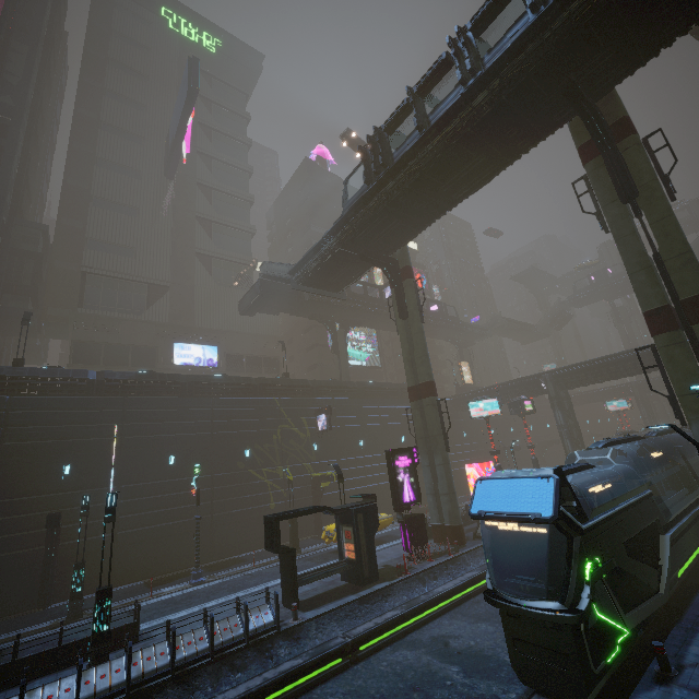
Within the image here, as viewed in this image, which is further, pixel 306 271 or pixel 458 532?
pixel 306 271

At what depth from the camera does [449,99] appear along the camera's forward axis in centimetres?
1720

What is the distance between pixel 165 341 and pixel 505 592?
1681 inches

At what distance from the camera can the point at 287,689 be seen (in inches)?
434

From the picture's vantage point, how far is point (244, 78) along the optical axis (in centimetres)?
6481

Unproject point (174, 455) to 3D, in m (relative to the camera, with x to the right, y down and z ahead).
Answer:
(-12.89, 7.83, 25.70)

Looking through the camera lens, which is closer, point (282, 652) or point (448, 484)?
point (282, 652)

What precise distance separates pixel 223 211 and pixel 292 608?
53588 mm

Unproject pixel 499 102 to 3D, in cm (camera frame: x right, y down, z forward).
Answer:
(675, -1113, 1572)

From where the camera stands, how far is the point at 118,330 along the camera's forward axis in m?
42.2

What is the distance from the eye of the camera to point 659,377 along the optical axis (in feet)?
177

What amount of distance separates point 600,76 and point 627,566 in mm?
18959

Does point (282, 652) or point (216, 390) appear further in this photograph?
point (216, 390)

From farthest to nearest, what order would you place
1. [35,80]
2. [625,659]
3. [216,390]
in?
[35,80] → [216,390] → [625,659]

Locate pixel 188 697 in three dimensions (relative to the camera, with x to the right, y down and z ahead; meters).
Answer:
(-4.94, 10.66, 10.71)

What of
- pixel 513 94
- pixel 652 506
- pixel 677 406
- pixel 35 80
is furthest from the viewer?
pixel 35 80

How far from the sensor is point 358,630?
1312 centimetres

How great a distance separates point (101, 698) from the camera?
995 centimetres

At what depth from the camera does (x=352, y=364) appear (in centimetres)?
5247

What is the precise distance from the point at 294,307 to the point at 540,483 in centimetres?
3399

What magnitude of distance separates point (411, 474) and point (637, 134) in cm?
2034

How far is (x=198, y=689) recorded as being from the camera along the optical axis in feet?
35.9

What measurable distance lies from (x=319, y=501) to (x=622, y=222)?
92.6 ft
